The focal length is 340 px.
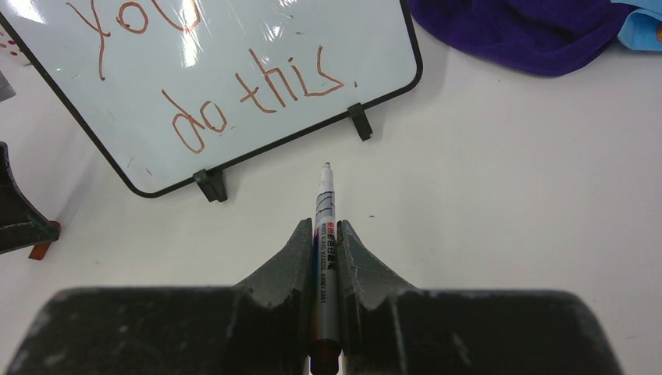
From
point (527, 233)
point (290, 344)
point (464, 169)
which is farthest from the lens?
point (464, 169)

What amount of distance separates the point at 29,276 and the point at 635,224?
0.544m

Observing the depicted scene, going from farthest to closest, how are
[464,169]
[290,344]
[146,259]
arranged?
[146,259], [464,169], [290,344]

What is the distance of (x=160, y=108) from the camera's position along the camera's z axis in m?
0.294

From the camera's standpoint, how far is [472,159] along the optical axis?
29.4 centimetres

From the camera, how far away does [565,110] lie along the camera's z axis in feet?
0.968

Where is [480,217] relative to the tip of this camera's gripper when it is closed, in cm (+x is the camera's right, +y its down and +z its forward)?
(12.4, 0.7, 12.2)

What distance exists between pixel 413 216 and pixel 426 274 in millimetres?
49

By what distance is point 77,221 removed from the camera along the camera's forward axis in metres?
0.361

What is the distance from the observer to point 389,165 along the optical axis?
1.015ft

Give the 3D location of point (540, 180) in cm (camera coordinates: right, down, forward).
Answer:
(17.3, -0.6, 27.3)

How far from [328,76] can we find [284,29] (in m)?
0.052

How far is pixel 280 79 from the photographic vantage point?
29.1 centimetres

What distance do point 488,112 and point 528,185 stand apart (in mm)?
79

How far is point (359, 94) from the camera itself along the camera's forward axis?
30.2 centimetres

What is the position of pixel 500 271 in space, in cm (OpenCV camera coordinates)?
(12.8, 6.2, 25.1)

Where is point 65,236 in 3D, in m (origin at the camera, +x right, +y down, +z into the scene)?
(-0.280, 0.051, 0.355)

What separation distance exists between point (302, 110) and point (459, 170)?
148 millimetres

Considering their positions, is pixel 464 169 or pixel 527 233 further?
pixel 464 169

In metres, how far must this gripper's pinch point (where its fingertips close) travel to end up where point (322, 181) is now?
0.048

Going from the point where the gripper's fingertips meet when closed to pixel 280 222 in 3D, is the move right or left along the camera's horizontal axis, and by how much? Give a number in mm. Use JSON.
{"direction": "left", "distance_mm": 43}

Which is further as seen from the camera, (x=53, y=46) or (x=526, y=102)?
(x=526, y=102)

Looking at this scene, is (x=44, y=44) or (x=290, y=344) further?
(x=44, y=44)

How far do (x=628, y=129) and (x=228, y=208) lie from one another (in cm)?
35.5

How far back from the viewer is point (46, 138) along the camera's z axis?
0.433m

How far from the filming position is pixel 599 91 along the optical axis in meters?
0.296

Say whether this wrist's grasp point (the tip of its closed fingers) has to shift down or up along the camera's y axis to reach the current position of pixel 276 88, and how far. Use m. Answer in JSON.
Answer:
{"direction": "up", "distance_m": 0.104}
